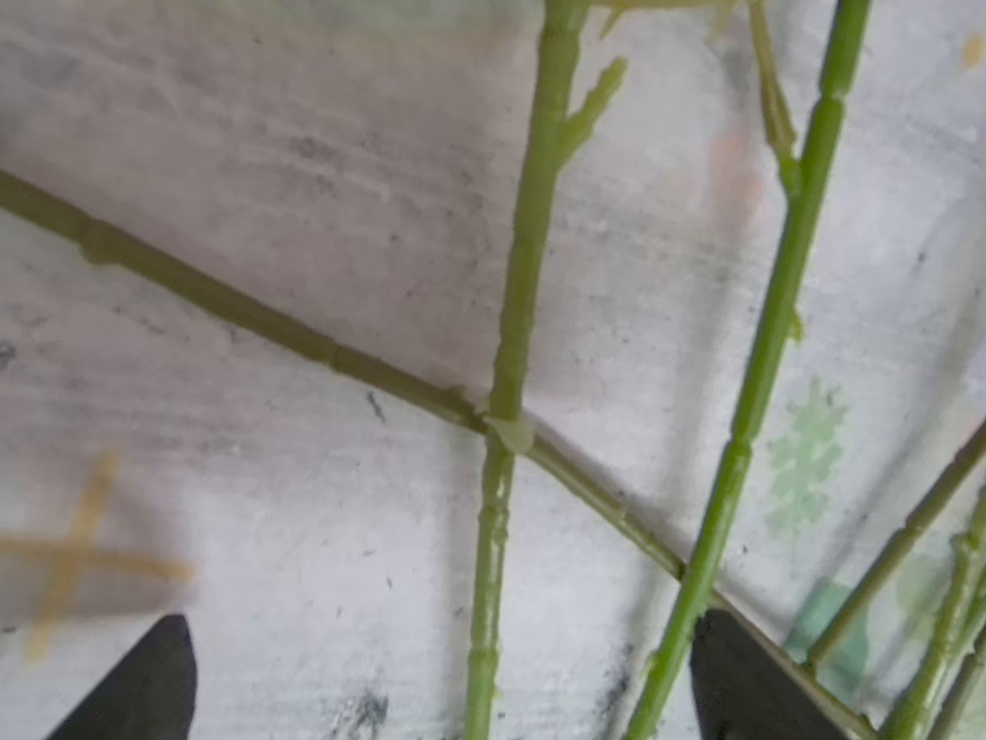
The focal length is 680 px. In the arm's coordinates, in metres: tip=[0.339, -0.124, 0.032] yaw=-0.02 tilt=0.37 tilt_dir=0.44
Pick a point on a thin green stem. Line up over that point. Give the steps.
Thin green stem: at (804, 186)
Spot straight below the gripper: (407, 543)
Offset right in the image ~ 0.063 m
Offset up in the image ~ 0.056 m
Image right, in the arm's axes = (cos(yaw), sin(yaw)) = (cos(-0.02), sin(-0.02)) = (1.000, -0.020)
Image up, in the arm's axes = (-sin(yaw), cos(yaw)) = (0.020, 1.000)
Move = offset right * image right + offset up * image up = 0.063 * (1.000, -0.020) + 0.056 * (0.020, 1.000) = (0.064, 0.055) m
New position = tip + move = (0.339, -0.124) + (0.064, 0.055) = (0.403, -0.069) m
Distance to move = sqrt(0.064**2 + 0.055**2) = 0.084 m
Already lined up (within 0.02 m)? 0.084 >= 0.02, so no
